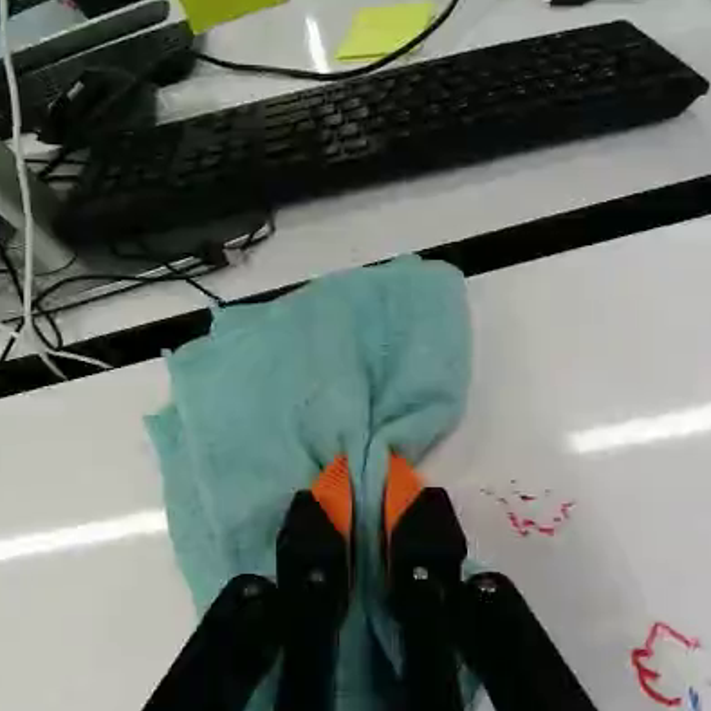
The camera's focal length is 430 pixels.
[request] What does the keyboard near column 403, row 123 measure lengthwise?
[reply] 437 millimetres
[request] What is the distance between the keyboard near column 403, row 123 and the towel near column 296, row 378, measured point to point?
[reply] 198 millimetres
[request] Need the farther of the keyboard near column 403, row 123 and the towel near column 296, row 378 from the camera.
[reply] the keyboard
